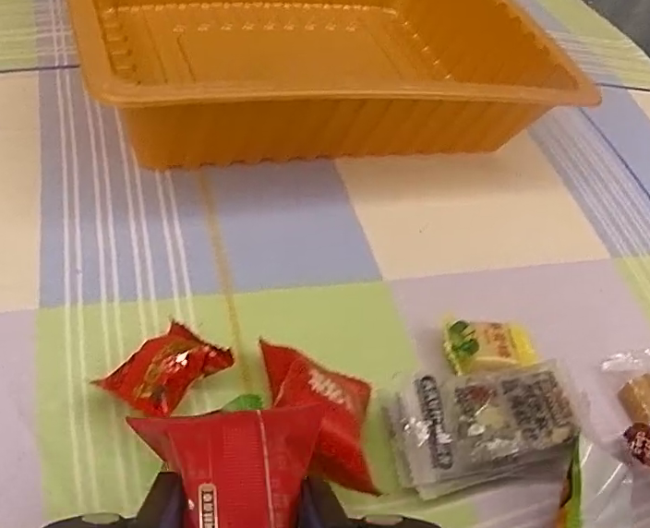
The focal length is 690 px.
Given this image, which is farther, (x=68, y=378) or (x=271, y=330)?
(x=271, y=330)

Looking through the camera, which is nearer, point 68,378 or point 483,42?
point 68,378

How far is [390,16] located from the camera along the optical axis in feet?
1.584

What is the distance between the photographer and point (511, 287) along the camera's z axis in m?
0.326

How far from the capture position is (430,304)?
0.305 meters

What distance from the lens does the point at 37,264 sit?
0.871 feet

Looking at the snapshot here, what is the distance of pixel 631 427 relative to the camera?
271 millimetres

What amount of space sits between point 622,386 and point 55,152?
28.9cm

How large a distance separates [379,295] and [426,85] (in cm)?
10.0

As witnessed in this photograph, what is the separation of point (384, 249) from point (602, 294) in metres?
0.121

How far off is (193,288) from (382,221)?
0.104m

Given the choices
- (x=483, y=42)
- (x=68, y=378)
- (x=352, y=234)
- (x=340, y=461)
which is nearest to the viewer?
(x=340, y=461)

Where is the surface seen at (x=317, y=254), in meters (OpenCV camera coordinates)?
(-0.003, -0.004, 0.308)

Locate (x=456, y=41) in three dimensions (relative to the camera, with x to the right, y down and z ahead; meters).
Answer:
(0.090, -0.150, 0.441)

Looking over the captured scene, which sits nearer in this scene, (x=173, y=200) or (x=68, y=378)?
(x=68, y=378)

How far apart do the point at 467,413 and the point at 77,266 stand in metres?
0.165

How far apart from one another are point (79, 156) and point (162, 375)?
0.144m

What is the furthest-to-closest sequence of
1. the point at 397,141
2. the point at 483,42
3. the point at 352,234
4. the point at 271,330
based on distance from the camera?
1. the point at 483,42
2. the point at 397,141
3. the point at 352,234
4. the point at 271,330

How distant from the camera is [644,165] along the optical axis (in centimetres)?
44.8

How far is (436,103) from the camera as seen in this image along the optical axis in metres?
0.331

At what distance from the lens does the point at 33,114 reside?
12.93 inches

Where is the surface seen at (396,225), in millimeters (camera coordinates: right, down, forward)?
(35, -19, 335)

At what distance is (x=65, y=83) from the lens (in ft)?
1.155
